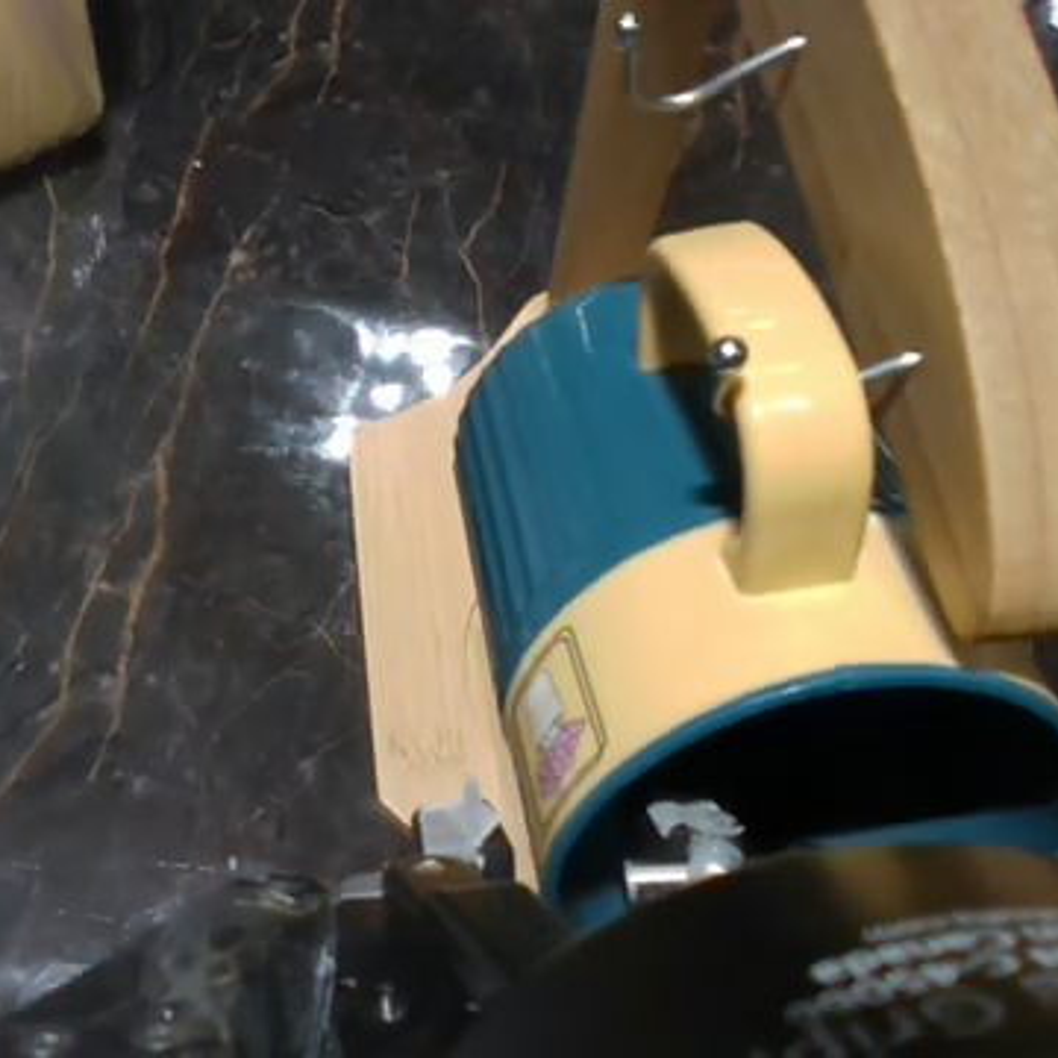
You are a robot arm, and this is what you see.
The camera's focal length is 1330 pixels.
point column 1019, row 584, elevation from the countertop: 20.0 centimetres
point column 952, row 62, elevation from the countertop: 22.1 centimetres
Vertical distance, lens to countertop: 34.4 centimetres
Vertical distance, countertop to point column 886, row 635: 18.3 centimetres
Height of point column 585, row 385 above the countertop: 15.8 centimetres
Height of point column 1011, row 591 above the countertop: 20.0 centimetres
